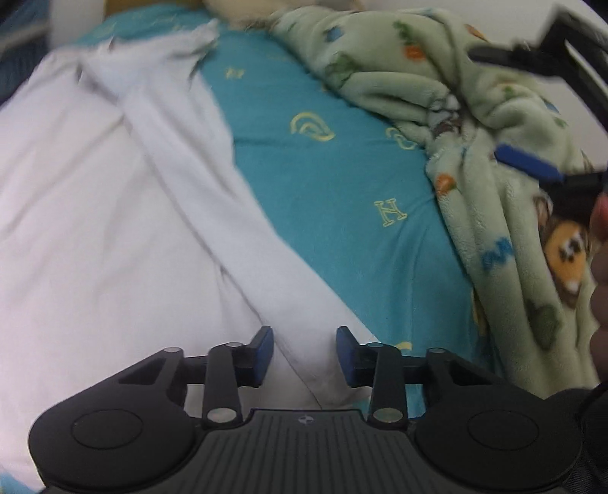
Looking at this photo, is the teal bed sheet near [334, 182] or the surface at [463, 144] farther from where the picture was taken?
the surface at [463, 144]

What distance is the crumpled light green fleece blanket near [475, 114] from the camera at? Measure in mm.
about 420 mm

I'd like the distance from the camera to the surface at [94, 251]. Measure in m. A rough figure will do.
about 0.18 m

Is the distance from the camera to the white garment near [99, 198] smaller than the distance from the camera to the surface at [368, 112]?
yes

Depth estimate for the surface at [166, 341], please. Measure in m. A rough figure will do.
about 0.18 m

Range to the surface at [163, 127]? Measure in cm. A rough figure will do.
about 27 cm

